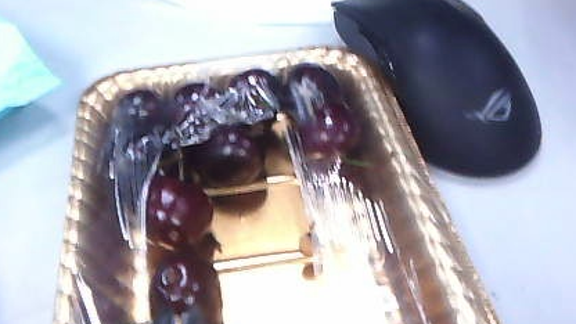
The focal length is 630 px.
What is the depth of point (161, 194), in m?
0.233
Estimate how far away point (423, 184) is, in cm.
23.0
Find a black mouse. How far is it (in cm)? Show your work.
Location: (459, 83)
Edges: (400, 104), (497, 37)
Span in the image = sqrt((497 - 400)^2 + (104 - 37)^2) = 118 px
Real span ≈ 5.3 cm
Depth = focal length * real span / span in the image = 630 * 5.3 / 118 = 28.3 cm
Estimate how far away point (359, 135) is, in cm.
25.7
